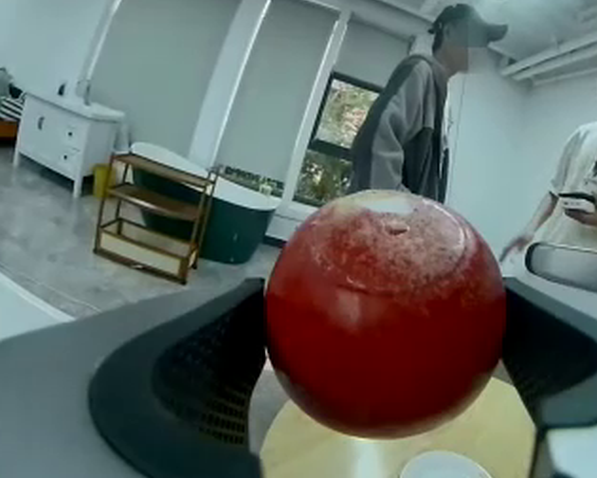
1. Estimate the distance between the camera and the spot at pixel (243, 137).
9.4 ft
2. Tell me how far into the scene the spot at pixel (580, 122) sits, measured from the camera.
5.1 ft
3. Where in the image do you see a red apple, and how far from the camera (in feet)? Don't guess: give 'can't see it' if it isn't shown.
(385, 313), 0.2 ft
